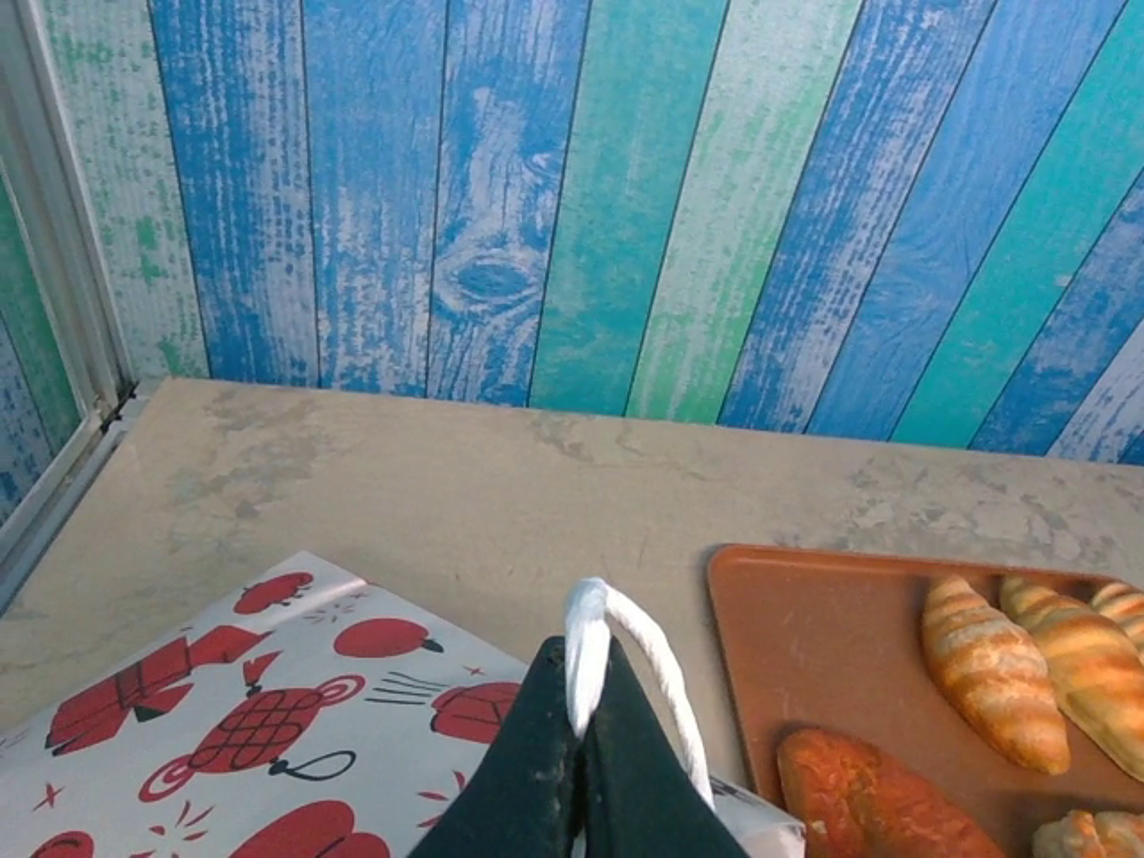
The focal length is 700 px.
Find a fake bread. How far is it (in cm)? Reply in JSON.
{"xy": [864, 805], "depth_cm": 36.1}
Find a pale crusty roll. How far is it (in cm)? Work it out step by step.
Position in the image: (987, 665)
Opposite edges: (960, 710), (1035, 644)
Size in pixels = √((1035 - 960)² + (710 - 644)²) = 100 px
Physical size ≈ 6.5 cm
Distance = focal length × physical size / size in pixels = 700 × 6.5 / 100 = 45.5 cm
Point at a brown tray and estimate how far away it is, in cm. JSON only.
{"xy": [819, 626], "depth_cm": 49.2}
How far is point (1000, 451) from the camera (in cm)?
74.8
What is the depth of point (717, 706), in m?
0.434
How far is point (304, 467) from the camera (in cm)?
53.6
